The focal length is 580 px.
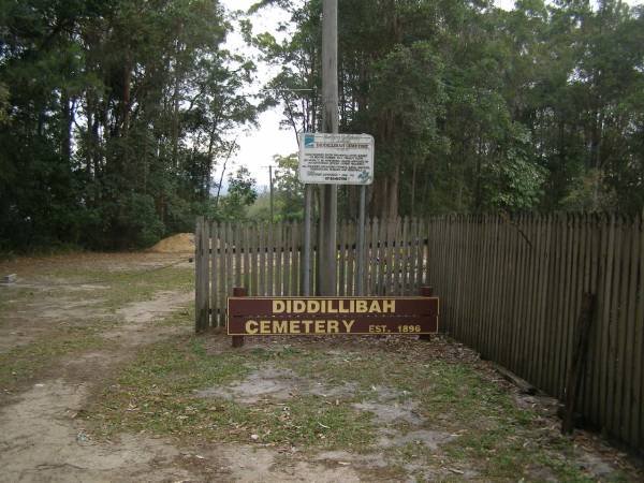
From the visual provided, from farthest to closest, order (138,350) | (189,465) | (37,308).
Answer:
(37,308), (138,350), (189,465)

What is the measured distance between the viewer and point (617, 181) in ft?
114

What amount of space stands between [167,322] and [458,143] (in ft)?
83.1

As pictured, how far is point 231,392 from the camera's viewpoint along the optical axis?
239 inches

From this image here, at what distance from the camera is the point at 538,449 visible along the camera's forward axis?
4.55 m

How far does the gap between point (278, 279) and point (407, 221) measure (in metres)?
2.19

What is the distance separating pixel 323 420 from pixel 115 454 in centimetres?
177

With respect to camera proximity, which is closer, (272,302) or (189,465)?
(189,465)

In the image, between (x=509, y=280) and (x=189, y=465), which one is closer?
(x=189, y=465)

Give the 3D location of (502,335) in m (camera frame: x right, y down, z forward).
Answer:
(2.15, 1.12, 6.85)

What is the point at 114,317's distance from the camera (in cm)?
1059

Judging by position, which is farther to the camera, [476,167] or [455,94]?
[476,167]

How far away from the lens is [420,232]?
8.97 m

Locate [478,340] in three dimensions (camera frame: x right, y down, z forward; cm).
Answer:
(204, 130, 755)

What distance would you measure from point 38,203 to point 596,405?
24232 millimetres

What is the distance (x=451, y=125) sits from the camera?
96.1 feet

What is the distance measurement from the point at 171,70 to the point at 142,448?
2653 cm

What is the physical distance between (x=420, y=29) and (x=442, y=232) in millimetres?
17662

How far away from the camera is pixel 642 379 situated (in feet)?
14.1

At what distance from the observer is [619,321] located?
15.2ft

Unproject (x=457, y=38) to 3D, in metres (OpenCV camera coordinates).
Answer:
(6.41, -9.61, 27.25)

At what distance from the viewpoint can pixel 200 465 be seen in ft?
14.2

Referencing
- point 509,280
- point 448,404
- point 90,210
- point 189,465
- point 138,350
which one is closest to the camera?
point 189,465
